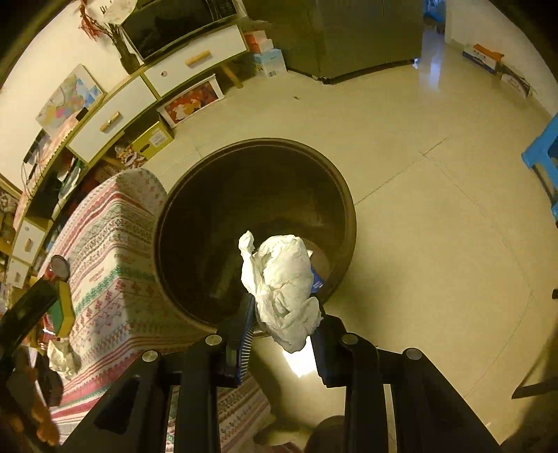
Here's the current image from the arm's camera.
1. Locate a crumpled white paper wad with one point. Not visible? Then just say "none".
(283, 282)
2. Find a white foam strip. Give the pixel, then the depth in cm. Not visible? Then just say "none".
none
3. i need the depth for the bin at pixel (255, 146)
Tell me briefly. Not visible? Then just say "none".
Roughly 27.6 centimeters from the viewpoint.
